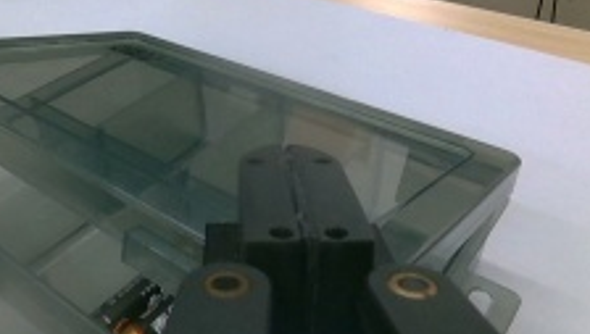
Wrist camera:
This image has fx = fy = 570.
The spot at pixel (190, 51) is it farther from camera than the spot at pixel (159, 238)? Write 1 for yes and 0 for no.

1

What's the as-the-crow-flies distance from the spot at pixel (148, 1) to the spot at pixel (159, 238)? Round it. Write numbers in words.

Thirty-seven centimetres

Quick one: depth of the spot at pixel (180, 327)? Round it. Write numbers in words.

Six centimetres

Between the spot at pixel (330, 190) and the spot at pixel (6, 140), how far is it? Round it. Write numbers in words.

Eleven centimetres

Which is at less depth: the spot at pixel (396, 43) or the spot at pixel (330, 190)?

The spot at pixel (330, 190)

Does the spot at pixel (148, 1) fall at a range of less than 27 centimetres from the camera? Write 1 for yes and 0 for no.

0

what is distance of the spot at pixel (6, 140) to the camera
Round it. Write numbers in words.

Fifteen centimetres

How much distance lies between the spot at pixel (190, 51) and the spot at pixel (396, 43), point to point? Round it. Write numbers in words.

Sixteen centimetres

